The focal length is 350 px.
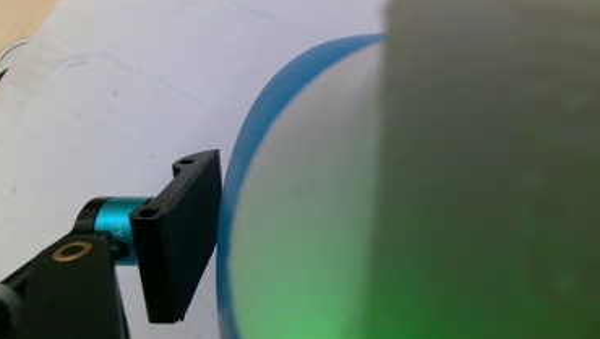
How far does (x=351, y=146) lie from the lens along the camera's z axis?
0.217 meters

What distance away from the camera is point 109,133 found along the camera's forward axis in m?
0.228

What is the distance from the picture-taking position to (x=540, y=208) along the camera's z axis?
20.5cm

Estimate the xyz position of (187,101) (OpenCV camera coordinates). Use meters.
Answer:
(-0.073, -0.044, 0.228)

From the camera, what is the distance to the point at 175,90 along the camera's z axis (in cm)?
23.0

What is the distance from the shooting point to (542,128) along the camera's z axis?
0.705 feet

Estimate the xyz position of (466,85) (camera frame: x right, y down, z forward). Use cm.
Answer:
(10.8, -5.5, 22.4)

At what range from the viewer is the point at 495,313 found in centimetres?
18.8

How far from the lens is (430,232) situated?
20.3cm

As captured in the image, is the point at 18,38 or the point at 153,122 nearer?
the point at 153,122

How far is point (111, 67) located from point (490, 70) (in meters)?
0.252

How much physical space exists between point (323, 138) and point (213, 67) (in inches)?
3.43

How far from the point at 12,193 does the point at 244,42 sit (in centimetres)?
17.6

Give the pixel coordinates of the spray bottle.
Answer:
(305, 239)

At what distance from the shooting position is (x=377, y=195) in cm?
21.1

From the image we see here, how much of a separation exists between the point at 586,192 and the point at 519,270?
0.065m

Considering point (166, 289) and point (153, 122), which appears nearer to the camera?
point (166, 289)
